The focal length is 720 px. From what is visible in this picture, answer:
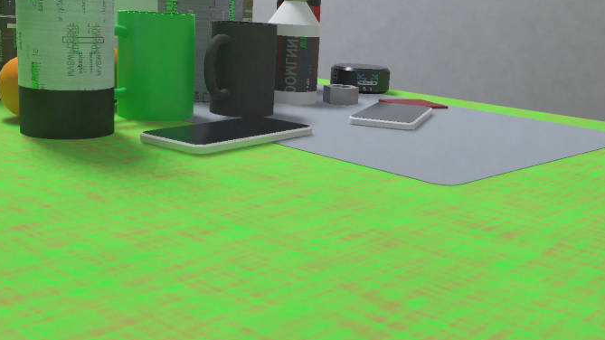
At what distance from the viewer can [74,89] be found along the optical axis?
1.920 feet

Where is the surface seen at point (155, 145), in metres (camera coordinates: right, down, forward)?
(-0.117, -0.020, 0.581)

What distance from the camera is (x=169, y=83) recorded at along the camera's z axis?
0.69m

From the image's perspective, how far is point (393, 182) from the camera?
0.51 m

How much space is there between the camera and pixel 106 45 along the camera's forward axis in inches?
23.57

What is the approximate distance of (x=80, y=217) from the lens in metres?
0.40

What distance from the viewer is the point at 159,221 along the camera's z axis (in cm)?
39.4

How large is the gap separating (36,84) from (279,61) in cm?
33.0

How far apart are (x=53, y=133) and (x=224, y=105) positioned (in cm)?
20.0

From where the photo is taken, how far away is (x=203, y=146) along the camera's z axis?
557mm

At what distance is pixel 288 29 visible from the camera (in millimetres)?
839

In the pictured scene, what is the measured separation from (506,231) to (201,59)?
19.77 inches

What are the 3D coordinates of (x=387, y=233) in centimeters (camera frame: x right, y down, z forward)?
(4.6, 3.5, 39.3)

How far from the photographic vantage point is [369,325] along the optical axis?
279mm

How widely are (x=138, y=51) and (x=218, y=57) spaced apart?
0.09 metres

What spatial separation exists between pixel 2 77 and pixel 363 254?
0.43 metres

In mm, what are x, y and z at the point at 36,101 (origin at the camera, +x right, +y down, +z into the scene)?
(-212, -55, 586)

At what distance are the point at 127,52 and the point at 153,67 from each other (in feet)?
0.09
